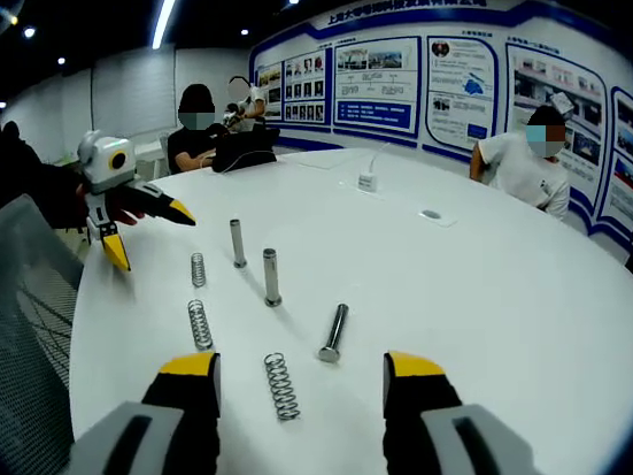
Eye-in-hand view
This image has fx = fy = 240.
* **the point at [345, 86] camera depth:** 2.4 m
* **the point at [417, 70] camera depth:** 1.7 m
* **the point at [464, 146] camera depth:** 1.7 m
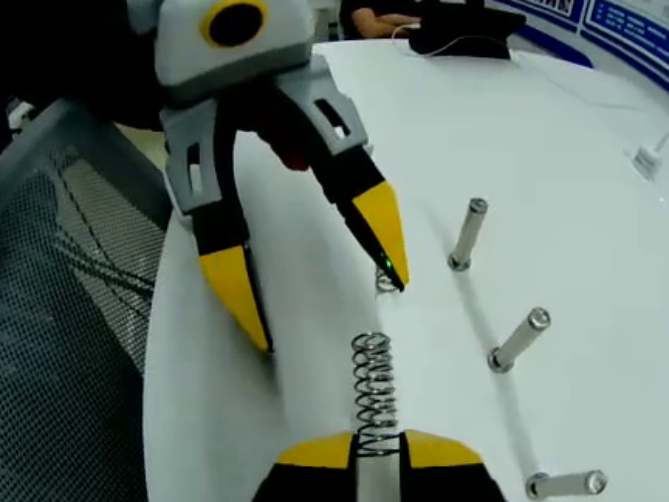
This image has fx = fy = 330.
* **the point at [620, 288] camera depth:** 0.2 m
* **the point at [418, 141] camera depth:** 0.3 m
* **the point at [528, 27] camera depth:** 2.2 m
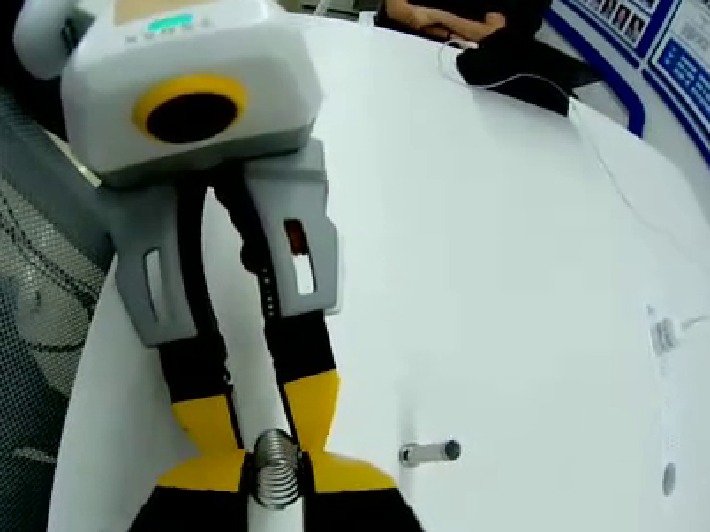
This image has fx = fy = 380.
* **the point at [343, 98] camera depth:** 0.4 m
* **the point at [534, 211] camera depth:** 0.4 m
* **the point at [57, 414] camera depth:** 0.2 m
